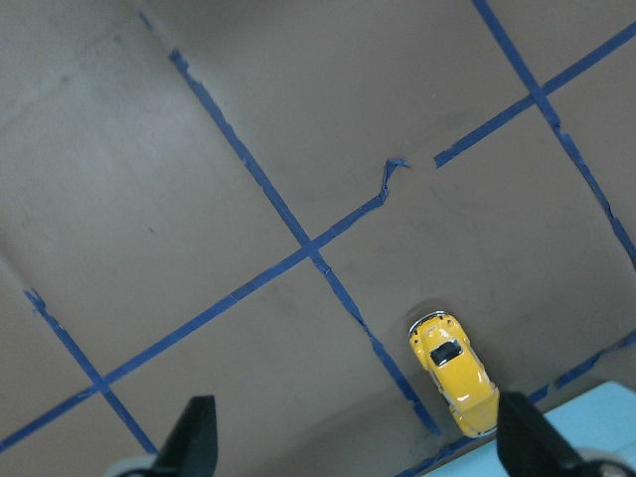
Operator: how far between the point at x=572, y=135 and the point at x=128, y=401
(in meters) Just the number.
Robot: 0.479
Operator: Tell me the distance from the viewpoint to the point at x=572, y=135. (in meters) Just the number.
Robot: 0.401
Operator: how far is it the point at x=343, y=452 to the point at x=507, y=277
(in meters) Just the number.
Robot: 0.230
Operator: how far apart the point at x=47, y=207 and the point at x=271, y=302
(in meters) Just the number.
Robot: 0.224
